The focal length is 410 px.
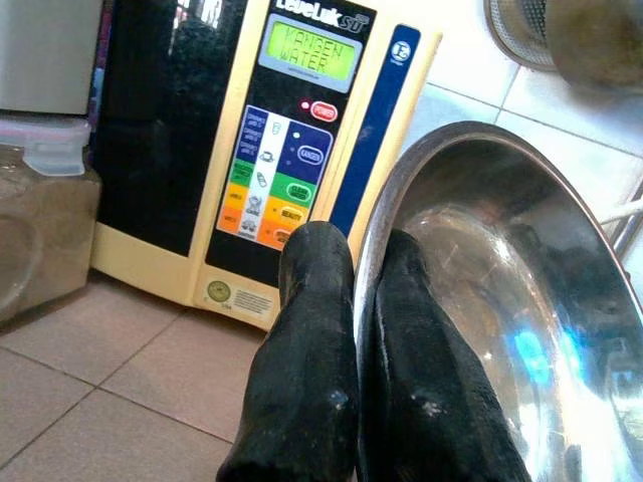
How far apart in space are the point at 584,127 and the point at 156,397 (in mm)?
504

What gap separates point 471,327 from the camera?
165mm

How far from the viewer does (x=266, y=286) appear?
34.1 centimetres

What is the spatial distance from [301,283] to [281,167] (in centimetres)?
24.5

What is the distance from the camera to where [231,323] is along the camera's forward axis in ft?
1.273

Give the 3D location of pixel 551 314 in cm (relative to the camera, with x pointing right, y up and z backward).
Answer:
(10.8, -3.5, -19.1)

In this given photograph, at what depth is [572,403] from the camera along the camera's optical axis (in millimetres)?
181

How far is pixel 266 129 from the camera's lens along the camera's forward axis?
0.306 meters

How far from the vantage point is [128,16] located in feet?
0.976

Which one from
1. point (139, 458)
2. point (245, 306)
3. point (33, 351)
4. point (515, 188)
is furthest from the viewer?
point (245, 306)

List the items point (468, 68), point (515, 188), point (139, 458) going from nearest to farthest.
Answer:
1. point (515, 188)
2. point (139, 458)
3. point (468, 68)

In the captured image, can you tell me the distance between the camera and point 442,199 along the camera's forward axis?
15.9 centimetres

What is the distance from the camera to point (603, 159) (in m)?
0.460

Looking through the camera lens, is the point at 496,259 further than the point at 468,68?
No

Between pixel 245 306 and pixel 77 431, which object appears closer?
pixel 77 431

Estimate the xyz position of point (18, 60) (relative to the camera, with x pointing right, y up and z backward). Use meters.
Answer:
(-0.186, 0.110, -0.247)

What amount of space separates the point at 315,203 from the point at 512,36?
299 millimetres

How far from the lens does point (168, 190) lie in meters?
0.325

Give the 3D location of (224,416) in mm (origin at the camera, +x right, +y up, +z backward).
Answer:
(-70, -123, -286)

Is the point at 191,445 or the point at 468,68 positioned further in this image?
the point at 468,68

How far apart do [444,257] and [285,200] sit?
0.588 feet

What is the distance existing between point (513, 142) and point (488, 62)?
1.179ft

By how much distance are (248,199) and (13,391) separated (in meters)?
0.195
